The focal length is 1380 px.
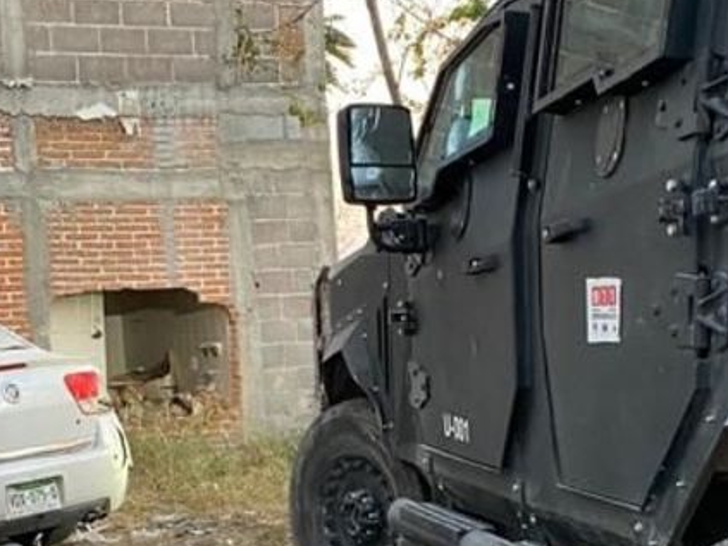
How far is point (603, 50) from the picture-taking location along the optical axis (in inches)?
150

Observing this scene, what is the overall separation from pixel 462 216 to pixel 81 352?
6921 millimetres

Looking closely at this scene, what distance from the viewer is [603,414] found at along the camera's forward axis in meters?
3.75

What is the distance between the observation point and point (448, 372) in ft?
15.6

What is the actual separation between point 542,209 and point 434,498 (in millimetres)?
1540

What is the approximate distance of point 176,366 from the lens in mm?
11774

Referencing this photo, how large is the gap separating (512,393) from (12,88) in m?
7.18

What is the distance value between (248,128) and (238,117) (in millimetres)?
124

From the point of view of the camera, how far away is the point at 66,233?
10.7 m

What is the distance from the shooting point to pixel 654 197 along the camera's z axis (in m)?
3.47

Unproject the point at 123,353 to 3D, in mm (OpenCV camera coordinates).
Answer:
(-2080, 700, 11859)

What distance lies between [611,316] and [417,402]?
4.84ft

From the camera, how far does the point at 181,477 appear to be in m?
9.50

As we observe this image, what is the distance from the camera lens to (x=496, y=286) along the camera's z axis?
14.3 ft

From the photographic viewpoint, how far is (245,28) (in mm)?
11205

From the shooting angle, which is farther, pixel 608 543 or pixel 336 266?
pixel 336 266

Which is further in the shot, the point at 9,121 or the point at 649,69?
the point at 9,121

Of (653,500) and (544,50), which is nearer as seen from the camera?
(653,500)

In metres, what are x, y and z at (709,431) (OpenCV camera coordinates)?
(0.82, 0.37, 3.23)

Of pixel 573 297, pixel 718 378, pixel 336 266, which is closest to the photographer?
pixel 718 378

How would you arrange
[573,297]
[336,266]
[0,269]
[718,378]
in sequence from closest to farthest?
[718,378] < [573,297] < [336,266] < [0,269]

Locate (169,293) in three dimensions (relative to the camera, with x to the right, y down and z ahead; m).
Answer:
(-1.64, 0.18, 11.63)

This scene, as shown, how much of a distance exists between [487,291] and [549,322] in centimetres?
42
